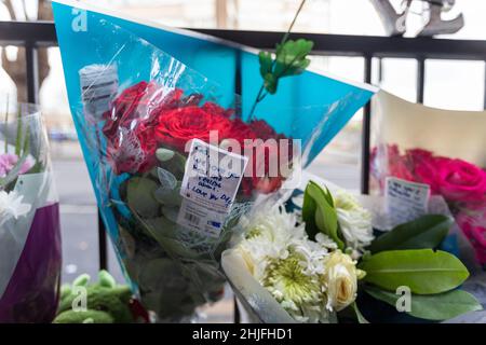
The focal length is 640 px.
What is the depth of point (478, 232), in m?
0.95
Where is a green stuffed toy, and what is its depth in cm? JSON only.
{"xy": [95, 302], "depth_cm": 95.1}
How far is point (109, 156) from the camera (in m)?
0.84
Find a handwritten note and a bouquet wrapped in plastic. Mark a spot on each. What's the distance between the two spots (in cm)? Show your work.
Handwritten note: pixel (210, 187), depth ≈ 79.7 cm
Bouquet wrapped in plastic: pixel (345, 263), depth ≈ 83.2 cm
Difference in the image plane ≈ 20.0 cm
Depth difference = 83.2 - 79.7 = 3.5 cm
Straight-line distance = √(difference in the image plane² + depth difference²) = √(20.0² + 3.5²) = 20.3 cm
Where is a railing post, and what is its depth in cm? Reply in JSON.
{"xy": [366, 132], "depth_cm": 112.9}
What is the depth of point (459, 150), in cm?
98.7
